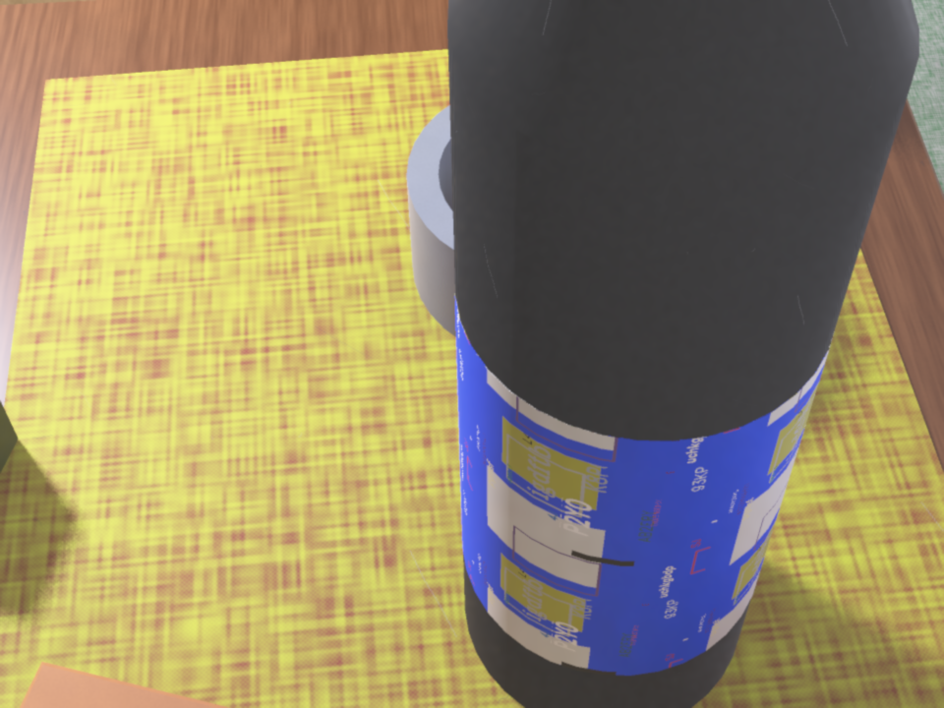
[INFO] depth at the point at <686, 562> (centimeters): 34.0
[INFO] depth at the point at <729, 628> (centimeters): 39.3
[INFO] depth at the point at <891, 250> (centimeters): 53.8
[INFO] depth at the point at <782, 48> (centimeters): 22.8
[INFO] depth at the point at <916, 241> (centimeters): 54.0
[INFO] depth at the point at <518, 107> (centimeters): 24.2
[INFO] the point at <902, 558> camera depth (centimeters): 45.4
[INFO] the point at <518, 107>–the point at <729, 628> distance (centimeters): 20.3
